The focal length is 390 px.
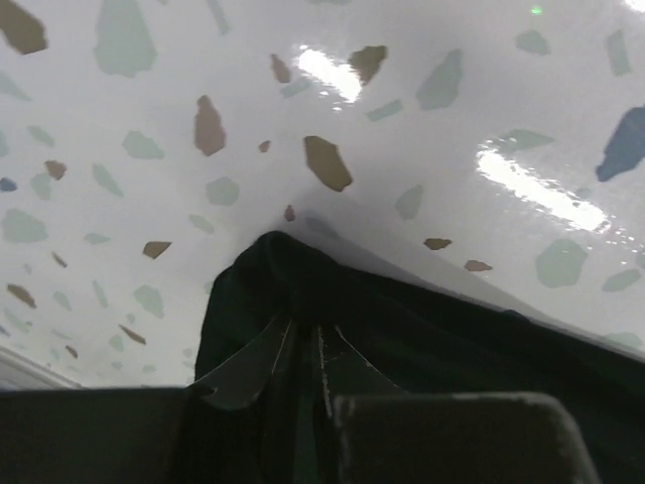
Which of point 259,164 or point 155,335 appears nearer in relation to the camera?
point 259,164

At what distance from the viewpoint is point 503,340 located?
0.151 meters

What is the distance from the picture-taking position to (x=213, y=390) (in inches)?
2.74

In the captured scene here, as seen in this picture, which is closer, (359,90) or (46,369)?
(359,90)

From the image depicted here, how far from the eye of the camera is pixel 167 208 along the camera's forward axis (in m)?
0.159

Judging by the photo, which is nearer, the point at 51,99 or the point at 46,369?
the point at 51,99

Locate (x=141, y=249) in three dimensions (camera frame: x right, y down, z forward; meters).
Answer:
(-0.085, 0.002, 0.177)

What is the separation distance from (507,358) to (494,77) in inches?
4.23

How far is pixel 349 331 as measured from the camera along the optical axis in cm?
15.7

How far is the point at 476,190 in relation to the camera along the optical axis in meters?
0.121

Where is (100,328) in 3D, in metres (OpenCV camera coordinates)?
(-0.133, 0.048, 0.227)

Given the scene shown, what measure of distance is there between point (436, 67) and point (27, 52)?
13.8 centimetres

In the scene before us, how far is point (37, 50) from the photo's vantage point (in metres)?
0.133

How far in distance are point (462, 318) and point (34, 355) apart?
11.34 inches

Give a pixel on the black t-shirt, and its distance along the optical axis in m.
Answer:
(272, 272), 0.157 m

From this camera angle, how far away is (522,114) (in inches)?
4.15

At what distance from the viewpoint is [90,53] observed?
12.9 cm

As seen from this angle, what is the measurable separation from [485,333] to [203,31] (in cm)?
14.2
